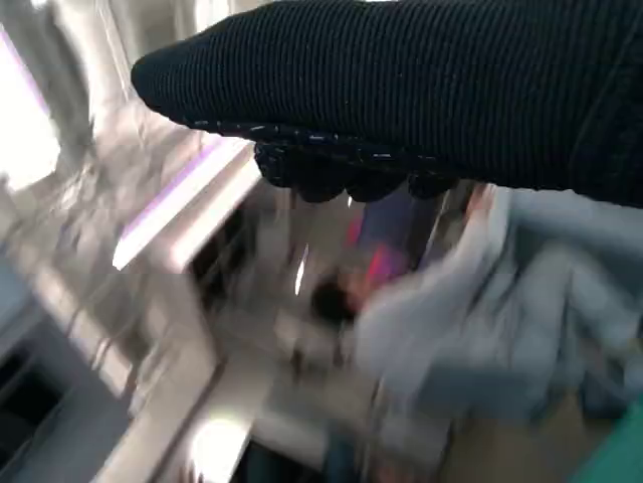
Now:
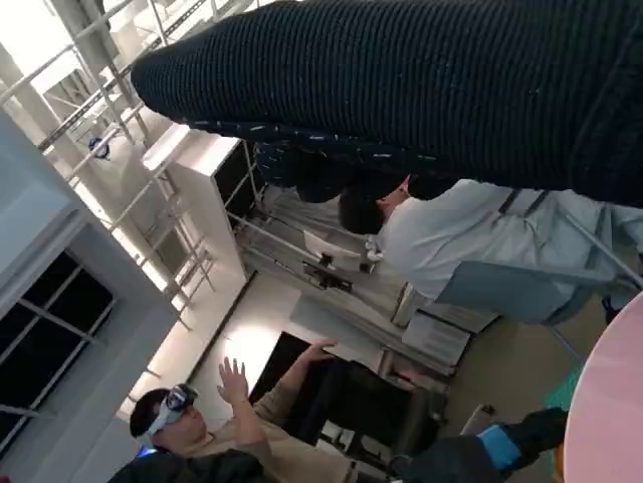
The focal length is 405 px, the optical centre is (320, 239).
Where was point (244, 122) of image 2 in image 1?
on the gripper
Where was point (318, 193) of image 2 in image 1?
on the gripper
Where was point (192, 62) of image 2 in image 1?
on the gripper
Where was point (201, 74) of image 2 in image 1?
on the gripper
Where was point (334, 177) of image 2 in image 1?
on the gripper
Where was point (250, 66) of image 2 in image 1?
on the gripper
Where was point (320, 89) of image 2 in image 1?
on the gripper
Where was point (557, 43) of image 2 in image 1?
on the gripper
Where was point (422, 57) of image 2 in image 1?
on the gripper
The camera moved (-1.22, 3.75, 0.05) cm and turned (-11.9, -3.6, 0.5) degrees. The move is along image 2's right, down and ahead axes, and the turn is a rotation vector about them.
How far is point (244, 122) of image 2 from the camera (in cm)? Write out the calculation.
Match in image 1: it moves with the camera, so can't triangulate
Depth by eye ≈ 8.0 cm
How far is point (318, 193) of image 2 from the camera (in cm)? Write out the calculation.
Match in image 1: it moves with the camera, so can't triangulate
Depth by eye ≈ 11.7 cm
